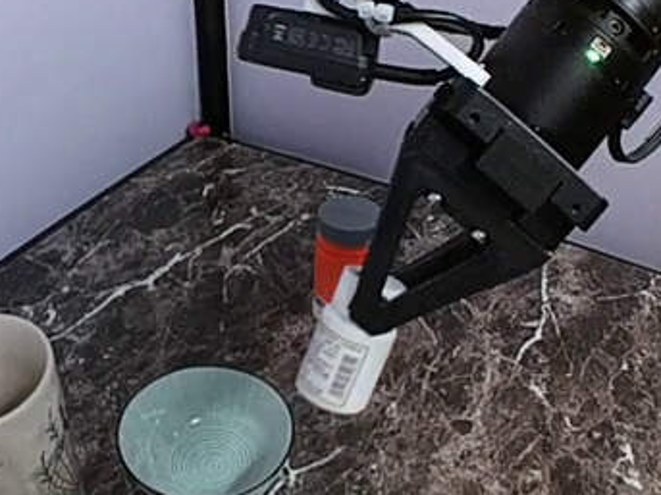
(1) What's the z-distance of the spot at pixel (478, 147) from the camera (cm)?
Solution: 22.2 cm from the camera.
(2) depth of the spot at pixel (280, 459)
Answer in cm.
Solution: The spot at pixel (280, 459) sits about 38.7 cm away.
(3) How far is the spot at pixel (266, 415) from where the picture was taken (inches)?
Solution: 16.9 in or so.
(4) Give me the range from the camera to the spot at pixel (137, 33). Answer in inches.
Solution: Approximately 29.1 in.
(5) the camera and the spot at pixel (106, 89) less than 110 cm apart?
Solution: Yes
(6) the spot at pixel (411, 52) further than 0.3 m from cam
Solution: Yes
